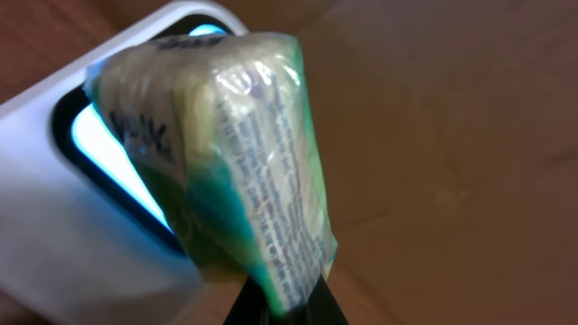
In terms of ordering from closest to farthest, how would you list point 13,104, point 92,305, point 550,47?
point 13,104
point 92,305
point 550,47

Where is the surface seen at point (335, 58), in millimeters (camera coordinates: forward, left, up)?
(191, -27, 60)

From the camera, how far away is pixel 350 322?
10.28 inches

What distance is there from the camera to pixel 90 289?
0.11 meters

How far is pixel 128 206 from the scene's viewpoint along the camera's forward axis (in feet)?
0.34

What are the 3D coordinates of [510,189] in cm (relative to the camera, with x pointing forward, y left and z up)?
(20.2, -13.9, -1.7)

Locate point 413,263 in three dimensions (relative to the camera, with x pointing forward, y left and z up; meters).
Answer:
(0.270, -0.104, -0.084)

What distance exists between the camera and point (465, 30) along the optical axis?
6.31 inches

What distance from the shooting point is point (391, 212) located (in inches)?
9.65

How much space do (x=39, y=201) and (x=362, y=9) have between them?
16.2 cm

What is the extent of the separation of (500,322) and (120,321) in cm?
30.5

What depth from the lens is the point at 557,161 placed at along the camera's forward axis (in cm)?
18.3

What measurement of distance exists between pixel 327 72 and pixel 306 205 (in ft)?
0.45

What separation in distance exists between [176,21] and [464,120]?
15.9 centimetres

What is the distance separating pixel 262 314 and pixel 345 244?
224 millimetres

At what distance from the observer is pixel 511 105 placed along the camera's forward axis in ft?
0.57

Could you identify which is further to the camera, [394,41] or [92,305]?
[394,41]

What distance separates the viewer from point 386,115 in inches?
7.90

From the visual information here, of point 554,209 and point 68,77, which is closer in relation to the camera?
point 68,77

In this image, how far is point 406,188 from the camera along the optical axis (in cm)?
22.7

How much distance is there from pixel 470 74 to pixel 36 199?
0.637 ft

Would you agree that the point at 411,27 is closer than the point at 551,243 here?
Yes

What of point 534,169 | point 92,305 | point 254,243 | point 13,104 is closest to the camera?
point 254,243
